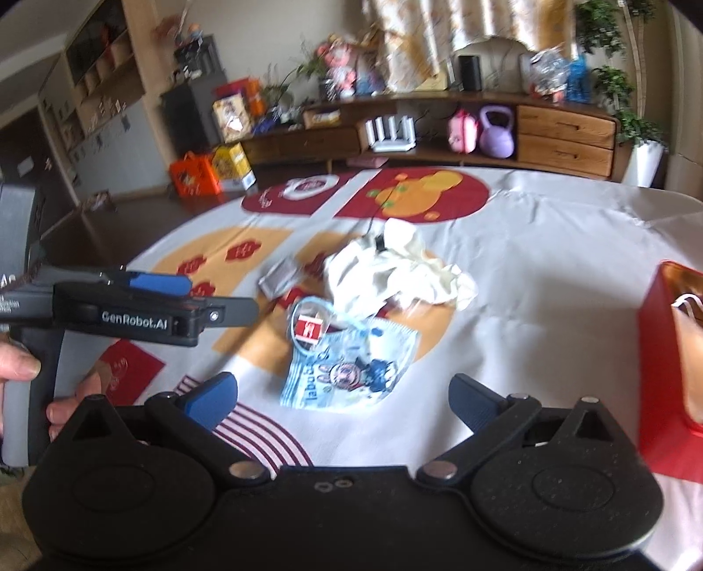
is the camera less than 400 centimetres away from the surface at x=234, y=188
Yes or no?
yes

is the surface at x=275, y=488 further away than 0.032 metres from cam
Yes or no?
yes

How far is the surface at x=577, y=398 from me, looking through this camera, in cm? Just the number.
19.8

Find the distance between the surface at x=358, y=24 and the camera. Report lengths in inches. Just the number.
56.6

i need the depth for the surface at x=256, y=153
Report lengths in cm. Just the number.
206.4

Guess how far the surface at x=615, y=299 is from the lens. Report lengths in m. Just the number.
0.257

